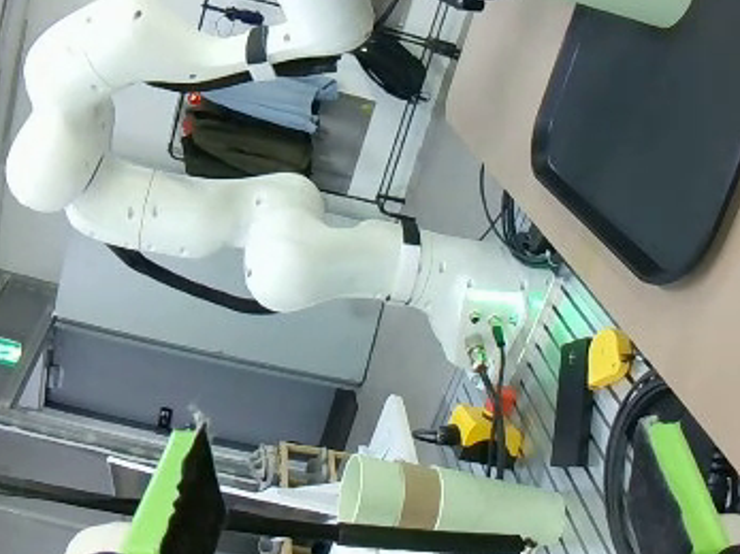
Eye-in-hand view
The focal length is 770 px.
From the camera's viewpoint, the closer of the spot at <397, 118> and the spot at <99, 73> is the spot at <99, 73>.
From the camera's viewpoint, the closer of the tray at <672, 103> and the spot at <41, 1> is the tray at <672, 103>.
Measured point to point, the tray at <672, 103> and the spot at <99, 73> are 0.67 meters apart.
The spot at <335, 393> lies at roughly 4.99 meters from the camera.
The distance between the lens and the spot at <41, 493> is 0.63 meters.
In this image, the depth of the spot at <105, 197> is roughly 0.95 meters.
